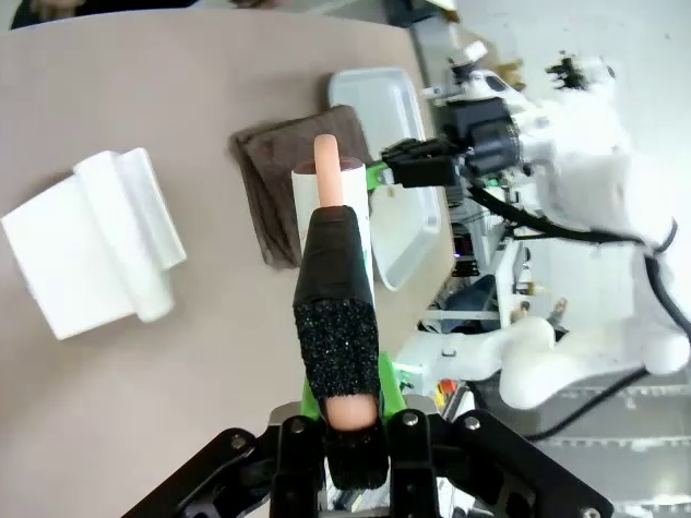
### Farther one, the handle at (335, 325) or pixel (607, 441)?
Pixel (607, 441)

